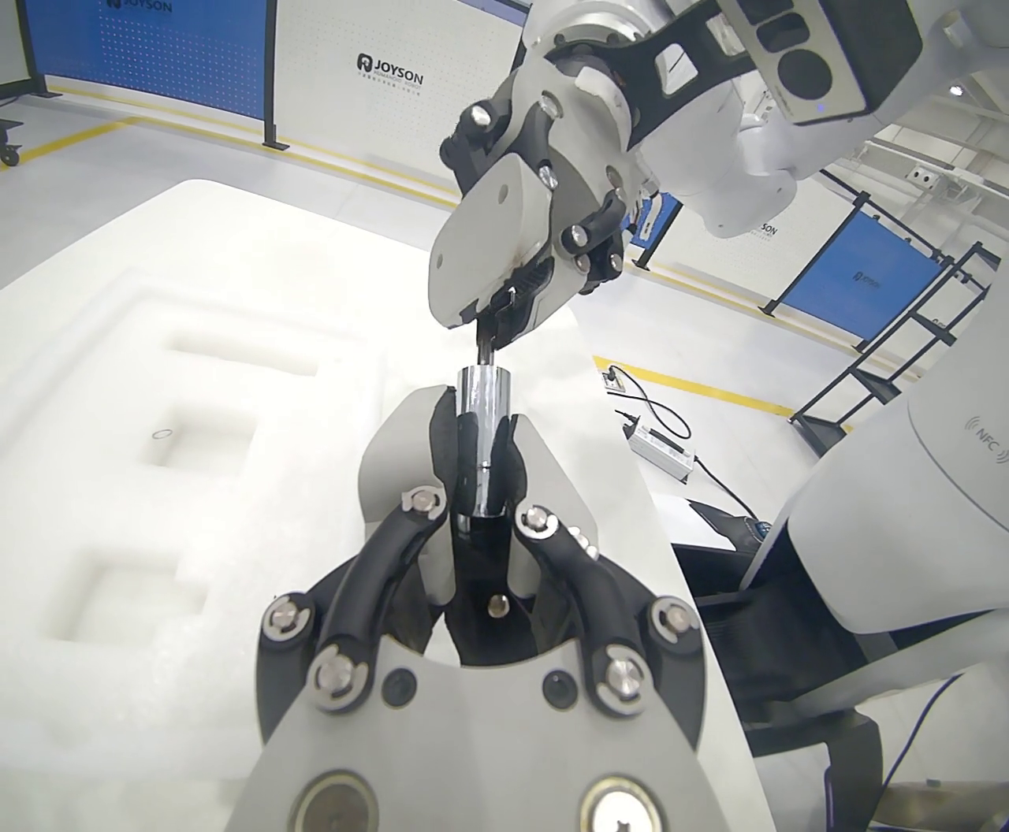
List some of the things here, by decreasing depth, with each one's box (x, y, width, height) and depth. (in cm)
- white partition panel: [653, 180, 199, 119]; 319.9 cm
- blue partition panel: [782, 213, 158, 127]; 317.6 cm
- white partition panel: [274, 0, 246, 183]; 218.6 cm
- black metal shelf: [789, 242, 211, 215]; 200.2 cm
- white power strip: [627, 422, 67, 61]; 134.4 cm
- white foam tray: [0, 273, 383, 556]; 20.5 cm

